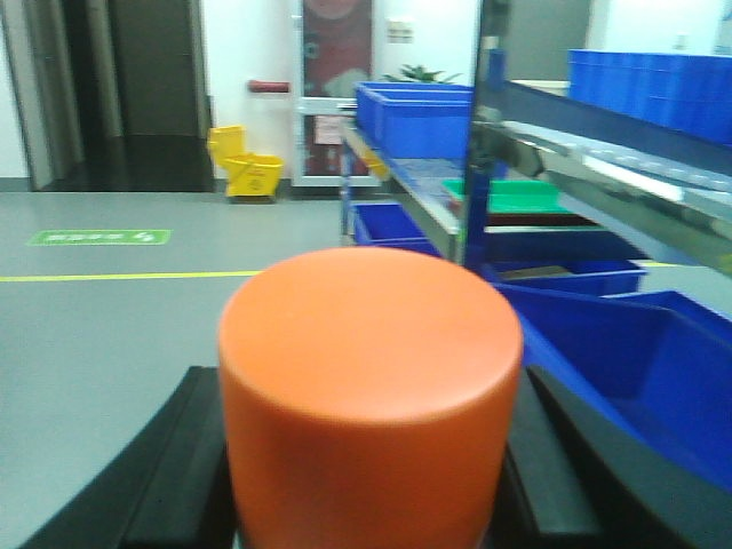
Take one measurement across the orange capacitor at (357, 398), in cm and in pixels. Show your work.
Actual size ≈ 4.4 cm
Endpoints: (222, 398), (515, 398)
Size in the image = 515 - 222 = 293 px
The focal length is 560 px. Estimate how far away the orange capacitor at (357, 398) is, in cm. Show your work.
Depth = focal length × actual size / size in the image = 560 × 4.4 / 293 = 8.4 cm
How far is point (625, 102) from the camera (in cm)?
121.6
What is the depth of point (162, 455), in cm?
10.9
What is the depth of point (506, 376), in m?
0.08
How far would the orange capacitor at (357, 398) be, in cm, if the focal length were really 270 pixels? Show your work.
Depth = focal length × actual size / size in the image = 270 × 4.4 / 293 = 4.1 cm
